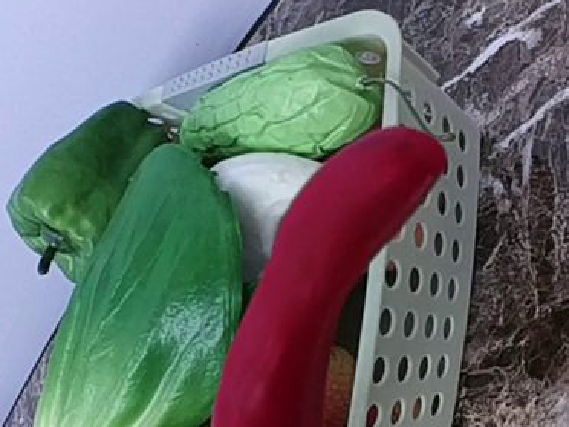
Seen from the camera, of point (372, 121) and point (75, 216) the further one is point (75, 216).
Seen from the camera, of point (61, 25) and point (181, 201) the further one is point (61, 25).
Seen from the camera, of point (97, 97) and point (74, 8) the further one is point (97, 97).
